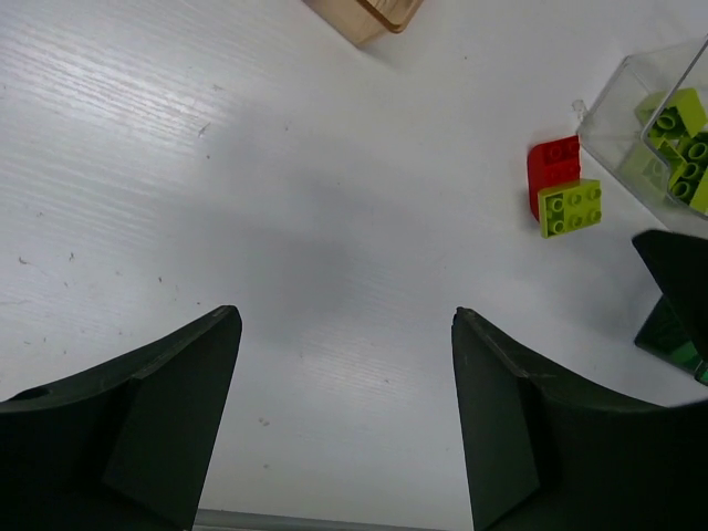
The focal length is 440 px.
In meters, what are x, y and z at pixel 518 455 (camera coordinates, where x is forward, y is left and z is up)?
(0.080, -0.031, -0.035)

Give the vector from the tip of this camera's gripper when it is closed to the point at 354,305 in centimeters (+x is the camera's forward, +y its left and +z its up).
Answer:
(17.2, -0.6, -1.0)

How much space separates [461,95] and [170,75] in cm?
18.8

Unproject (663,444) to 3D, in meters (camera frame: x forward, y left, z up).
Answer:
(0.046, -0.033, -0.019)

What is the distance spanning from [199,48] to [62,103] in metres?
0.08

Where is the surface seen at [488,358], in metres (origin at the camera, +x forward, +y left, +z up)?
(0.099, -0.031, -0.020)

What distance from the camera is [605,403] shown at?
0.07 meters

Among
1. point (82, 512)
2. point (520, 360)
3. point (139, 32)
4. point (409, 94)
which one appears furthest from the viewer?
point (409, 94)

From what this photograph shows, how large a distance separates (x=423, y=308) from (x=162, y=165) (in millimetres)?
208

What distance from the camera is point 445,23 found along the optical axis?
284mm

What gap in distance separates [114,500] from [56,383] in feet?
0.08

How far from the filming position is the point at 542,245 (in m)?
0.35

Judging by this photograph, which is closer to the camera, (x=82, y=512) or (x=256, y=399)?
(x=82, y=512)

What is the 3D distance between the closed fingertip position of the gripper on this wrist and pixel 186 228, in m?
0.17

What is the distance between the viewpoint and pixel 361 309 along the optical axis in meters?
0.32

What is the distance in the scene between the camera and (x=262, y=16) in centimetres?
25.3

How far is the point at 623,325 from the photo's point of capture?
403mm

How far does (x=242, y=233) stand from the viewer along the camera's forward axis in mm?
285

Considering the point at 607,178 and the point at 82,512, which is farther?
the point at 607,178

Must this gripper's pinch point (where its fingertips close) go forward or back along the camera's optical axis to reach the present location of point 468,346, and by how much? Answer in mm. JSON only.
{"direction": "back", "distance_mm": 31}

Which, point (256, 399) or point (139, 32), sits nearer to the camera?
point (139, 32)

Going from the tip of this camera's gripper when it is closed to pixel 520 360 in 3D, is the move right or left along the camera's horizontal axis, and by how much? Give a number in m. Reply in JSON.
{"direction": "right", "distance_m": 0.043}

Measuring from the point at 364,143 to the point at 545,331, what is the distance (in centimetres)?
23.0

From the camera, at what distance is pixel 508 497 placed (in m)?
0.09

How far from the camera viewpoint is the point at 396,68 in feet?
0.93

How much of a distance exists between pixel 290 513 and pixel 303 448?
0.208ft

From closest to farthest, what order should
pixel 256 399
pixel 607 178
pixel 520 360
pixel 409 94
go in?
pixel 520 360 → pixel 409 94 → pixel 256 399 → pixel 607 178
